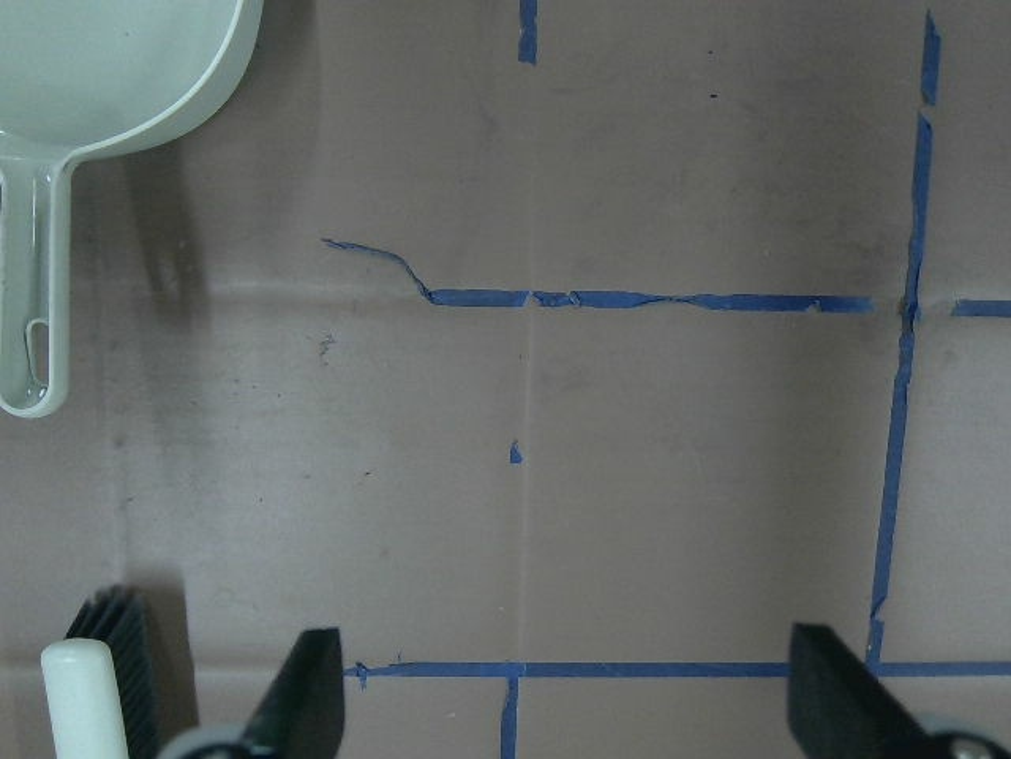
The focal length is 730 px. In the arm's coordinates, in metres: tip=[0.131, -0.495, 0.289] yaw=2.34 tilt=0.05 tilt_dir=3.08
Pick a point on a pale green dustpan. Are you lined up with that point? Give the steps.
Pale green dustpan: at (103, 78)
Where the gripper would land: (513, 435)
Gap right in the image ≈ -0.228 m
Gap up in the image ≈ 0.214 m
Image right, in the arm's axes = (cos(yaw), sin(yaw)) = (cos(2.34), sin(2.34)) = (-0.696, 0.718)
Image up, in the arm's axes = (-sin(yaw), cos(yaw)) = (-0.718, -0.696)
Move = gap right * image right + gap up * image up = -0.228 * (-0.696, 0.718) + 0.214 * (-0.718, -0.696) = (0.005, -0.313) m
Goal = tip + move = (0.131, -0.495) + (0.005, -0.313) = (0.136, -0.808) m
Distance to move = sqrt(0.005^2 + (-0.313)^2) = 0.313 m
Lined up (within 0.02 m)? 0.313 >= 0.02, so no
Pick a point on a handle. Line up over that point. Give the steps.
Handle: at (33, 185)
Where the gripper would land: (513, 435)
Gap right in the image ≈ -0.239 m
Gap up in the image ≈ 0.144 m
Image right, in the arm's axes = (cos(yaw), sin(yaw)) = (cos(2.34), sin(2.34)) = (-0.696, 0.718)
Image up, in the arm's axes = (-sin(yaw), cos(yaw)) = (-0.718, -0.696)
Move = gap right * image right + gap up * image up = -0.239 * (-0.696, 0.718) + 0.144 * (-0.718, -0.696) = (0.063, -0.272) m
Goal = tip + move = (0.131, -0.495) + (0.063, -0.272) = (0.194, -0.767) m
Distance to move = sqrt(0.063^2 + (-0.272)^2) = 0.279 m
Lined up to begin with (within 0.02 m)? 0.279 >= 0.02, so no
